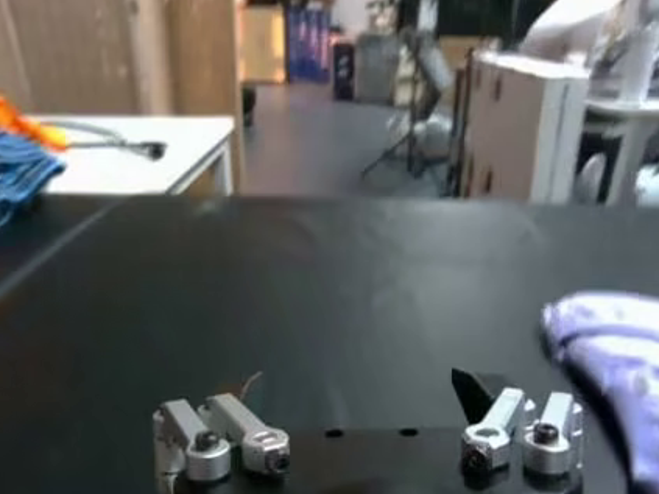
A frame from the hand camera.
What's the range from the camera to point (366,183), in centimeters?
355.6
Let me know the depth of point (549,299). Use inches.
17.4
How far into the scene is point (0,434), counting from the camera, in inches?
12.0
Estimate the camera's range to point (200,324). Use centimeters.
41.1
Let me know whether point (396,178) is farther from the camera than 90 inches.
yes
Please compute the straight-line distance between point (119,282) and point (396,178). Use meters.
3.283
